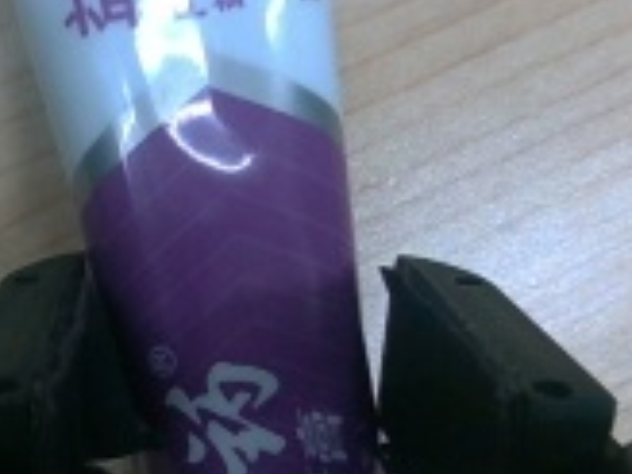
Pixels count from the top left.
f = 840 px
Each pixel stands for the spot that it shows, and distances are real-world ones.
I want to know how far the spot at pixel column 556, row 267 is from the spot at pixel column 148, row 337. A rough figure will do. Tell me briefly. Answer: approx 0.07m
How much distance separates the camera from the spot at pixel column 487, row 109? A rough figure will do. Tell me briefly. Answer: Maybe 0.12m.
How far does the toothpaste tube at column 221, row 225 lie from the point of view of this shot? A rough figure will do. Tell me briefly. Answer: Maybe 0.09m.
